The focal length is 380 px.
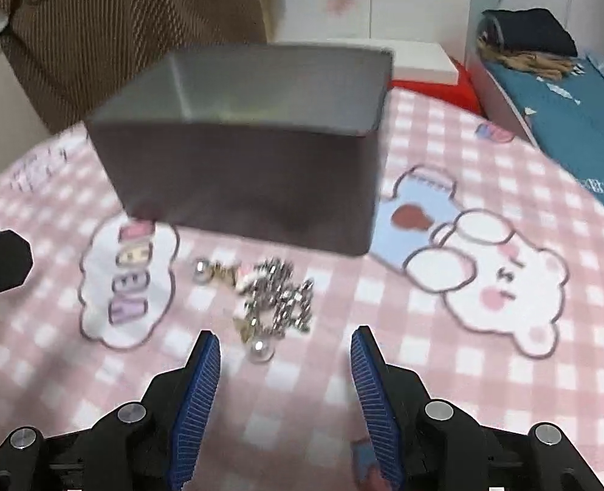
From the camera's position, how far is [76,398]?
0.446 ft

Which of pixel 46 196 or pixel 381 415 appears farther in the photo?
pixel 46 196

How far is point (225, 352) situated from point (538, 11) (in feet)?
4.82

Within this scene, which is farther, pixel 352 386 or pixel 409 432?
pixel 352 386

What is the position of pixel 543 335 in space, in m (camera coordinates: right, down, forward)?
(0.112, 0.041, 0.144)

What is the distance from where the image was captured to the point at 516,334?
0.15 metres

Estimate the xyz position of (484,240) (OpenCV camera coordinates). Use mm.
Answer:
(96, -3, 182)

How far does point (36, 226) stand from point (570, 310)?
32.7 cm

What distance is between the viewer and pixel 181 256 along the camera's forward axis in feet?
0.62

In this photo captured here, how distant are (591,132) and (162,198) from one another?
3.551 feet

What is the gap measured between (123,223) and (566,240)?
0.860ft

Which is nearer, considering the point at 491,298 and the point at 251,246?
the point at 491,298

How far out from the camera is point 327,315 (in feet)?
0.53

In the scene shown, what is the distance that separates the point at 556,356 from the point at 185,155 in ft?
0.63

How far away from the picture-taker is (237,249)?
189mm

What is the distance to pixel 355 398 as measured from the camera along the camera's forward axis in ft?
0.44

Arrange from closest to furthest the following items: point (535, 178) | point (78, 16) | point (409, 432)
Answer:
point (409, 432) < point (535, 178) < point (78, 16)

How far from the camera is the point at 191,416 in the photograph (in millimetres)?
84

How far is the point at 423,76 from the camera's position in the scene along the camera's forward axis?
1075mm

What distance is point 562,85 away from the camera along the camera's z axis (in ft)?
3.07

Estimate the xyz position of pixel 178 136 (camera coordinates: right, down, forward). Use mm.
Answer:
(-53, -47, 151)

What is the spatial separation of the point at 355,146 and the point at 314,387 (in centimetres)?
9.3

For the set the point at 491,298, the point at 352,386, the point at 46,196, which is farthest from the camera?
the point at 46,196
